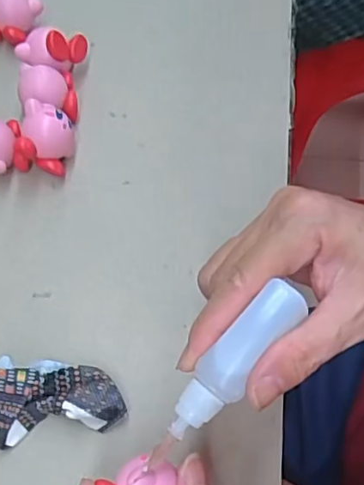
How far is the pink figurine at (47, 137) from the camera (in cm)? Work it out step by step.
Opposite edges: (47, 103), (47, 172)
Physical span ≈ 4.0 cm
Span in the image = 172 - 103 = 69 px
Focal length ≈ 580 px
Distance = focal length * physical span / span in the image = 580 * 4.0 / 69 = 33.6 cm
